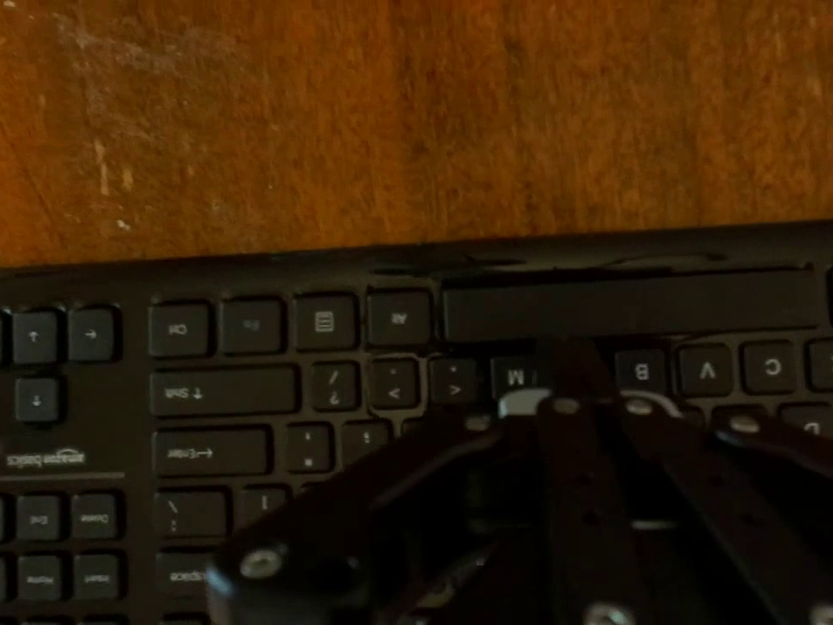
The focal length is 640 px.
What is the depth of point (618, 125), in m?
0.208
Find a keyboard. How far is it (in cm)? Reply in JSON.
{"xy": [42, 434], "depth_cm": 20.8}
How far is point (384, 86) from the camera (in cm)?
21.3
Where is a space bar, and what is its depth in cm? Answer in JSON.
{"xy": [632, 305], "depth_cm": 19.3}
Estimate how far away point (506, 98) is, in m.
0.210
